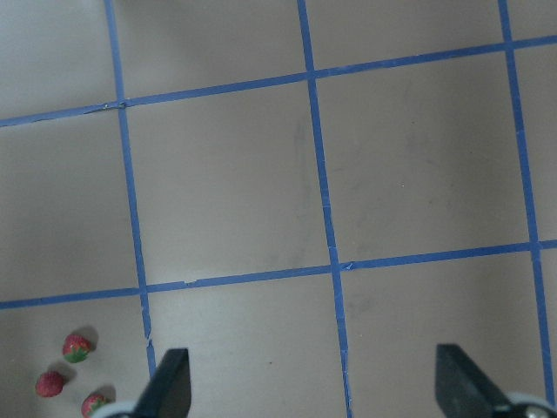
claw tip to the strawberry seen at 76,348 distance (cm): 44.5
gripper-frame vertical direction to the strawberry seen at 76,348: down
